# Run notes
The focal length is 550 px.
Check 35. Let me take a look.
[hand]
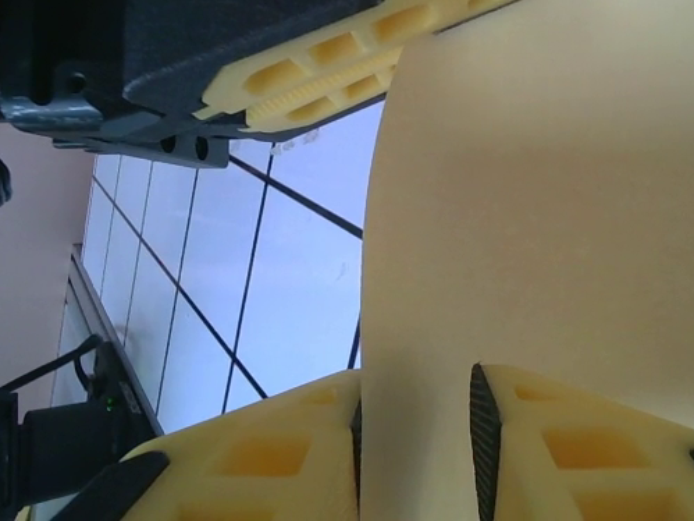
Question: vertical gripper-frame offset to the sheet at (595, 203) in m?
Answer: Up: 0.008 m

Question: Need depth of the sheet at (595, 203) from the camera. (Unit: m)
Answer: 0.138 m

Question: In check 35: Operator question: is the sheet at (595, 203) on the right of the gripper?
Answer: Yes

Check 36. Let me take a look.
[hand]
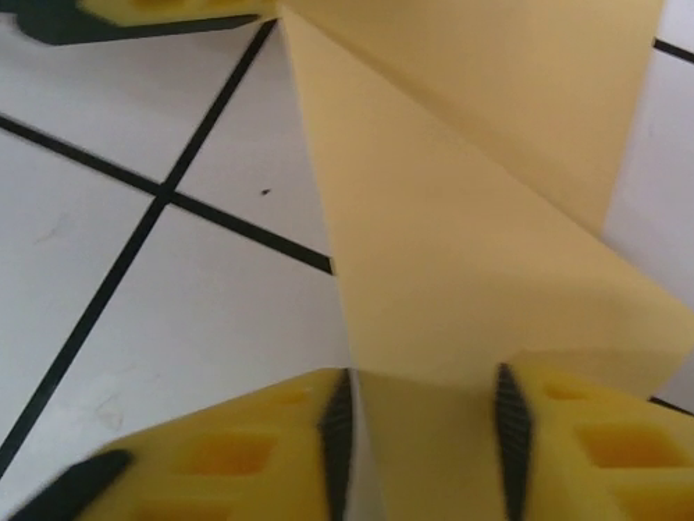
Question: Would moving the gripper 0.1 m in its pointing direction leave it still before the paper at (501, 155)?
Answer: No

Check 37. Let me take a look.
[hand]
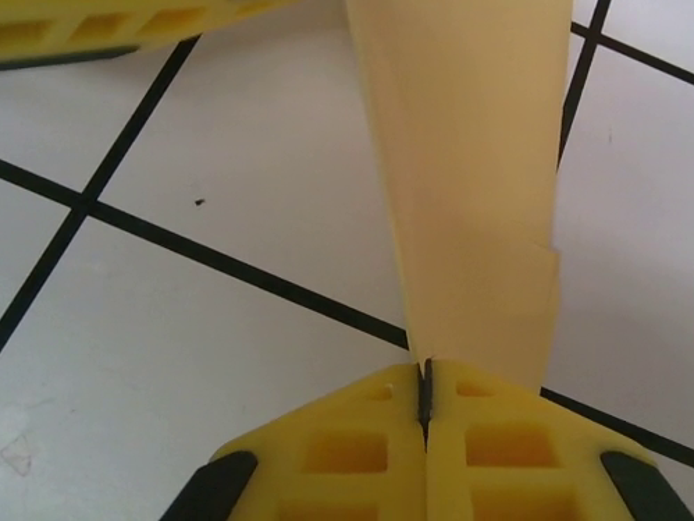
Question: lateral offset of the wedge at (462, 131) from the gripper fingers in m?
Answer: Right: 0.010 m

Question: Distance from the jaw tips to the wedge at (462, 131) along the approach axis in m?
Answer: 0.065 m

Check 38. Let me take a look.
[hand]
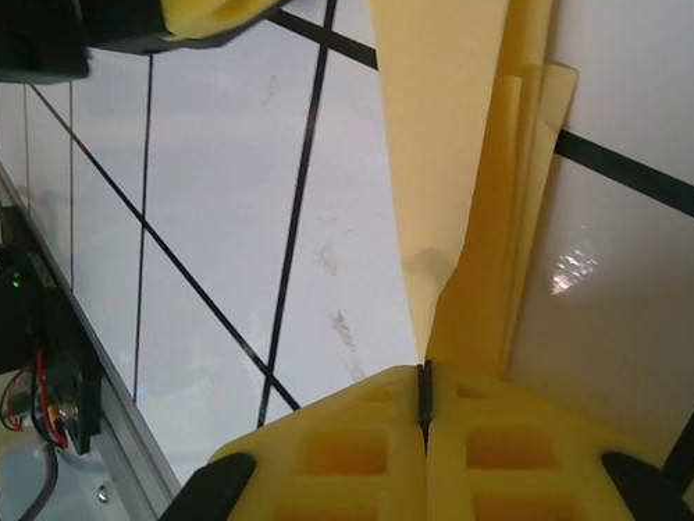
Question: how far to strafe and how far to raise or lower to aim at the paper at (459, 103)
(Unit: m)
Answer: Right: 0.006 m, up: 0.043 m

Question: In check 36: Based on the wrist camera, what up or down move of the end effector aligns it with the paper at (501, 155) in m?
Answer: Up: 0.017 m

